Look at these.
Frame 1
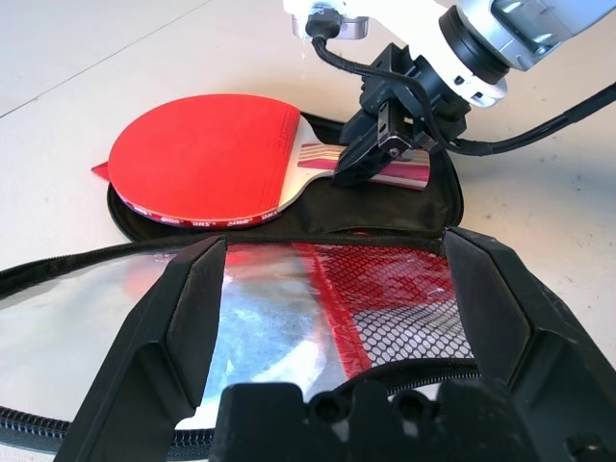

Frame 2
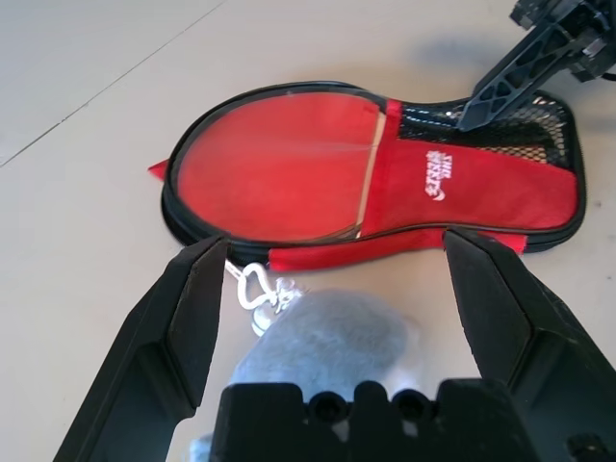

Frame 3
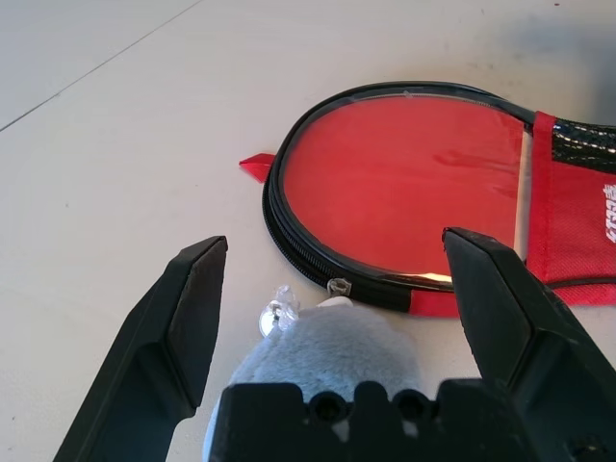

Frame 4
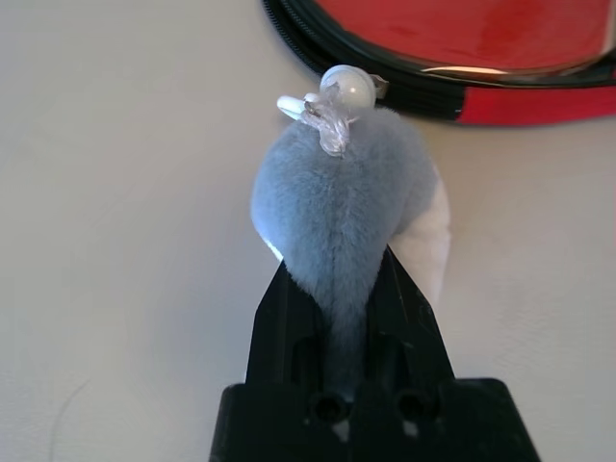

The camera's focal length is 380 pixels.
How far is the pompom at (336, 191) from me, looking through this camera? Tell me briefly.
Depth: 10.1 cm.

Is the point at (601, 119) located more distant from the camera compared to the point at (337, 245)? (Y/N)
Y.

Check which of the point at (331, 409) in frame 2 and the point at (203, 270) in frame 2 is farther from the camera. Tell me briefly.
The more distant is the point at (203, 270) in frame 2.

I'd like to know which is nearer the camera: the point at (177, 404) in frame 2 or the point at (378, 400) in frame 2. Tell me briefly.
The point at (378, 400) in frame 2 is closest.

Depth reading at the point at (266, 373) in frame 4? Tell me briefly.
Roughly 7.3 cm.

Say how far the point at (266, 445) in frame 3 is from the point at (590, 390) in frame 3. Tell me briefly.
Just about 5.6 cm.

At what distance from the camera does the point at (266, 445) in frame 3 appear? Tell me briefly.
Around 5.6 cm.

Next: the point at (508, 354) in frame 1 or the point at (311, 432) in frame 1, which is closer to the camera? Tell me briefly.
The point at (311, 432) in frame 1 is closest.

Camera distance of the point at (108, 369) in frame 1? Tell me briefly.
It's roughly 7.1 cm from the lens.

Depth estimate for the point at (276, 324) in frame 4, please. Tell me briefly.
Its depth is about 8.4 cm.

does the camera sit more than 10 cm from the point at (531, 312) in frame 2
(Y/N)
N.

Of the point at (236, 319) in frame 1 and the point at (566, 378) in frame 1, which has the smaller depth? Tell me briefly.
Going with the point at (566, 378) in frame 1.

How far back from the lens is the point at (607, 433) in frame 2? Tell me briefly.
Roughly 6.1 cm.

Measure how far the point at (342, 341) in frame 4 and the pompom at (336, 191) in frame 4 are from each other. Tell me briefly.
Roughly 3.8 cm.

